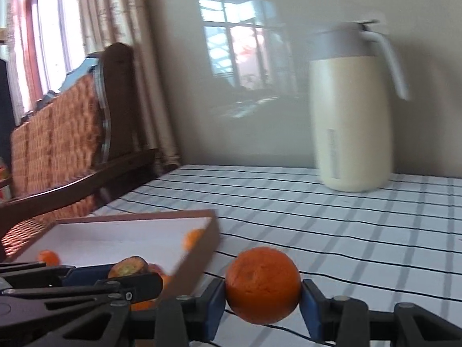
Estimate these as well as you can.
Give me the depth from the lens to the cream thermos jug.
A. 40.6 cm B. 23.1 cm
A. 40.6 cm

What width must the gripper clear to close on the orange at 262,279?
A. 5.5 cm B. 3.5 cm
B. 3.5 cm

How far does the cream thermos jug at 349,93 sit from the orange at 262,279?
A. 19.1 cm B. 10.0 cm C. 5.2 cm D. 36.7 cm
D. 36.7 cm

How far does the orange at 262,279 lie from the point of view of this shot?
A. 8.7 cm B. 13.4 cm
B. 13.4 cm

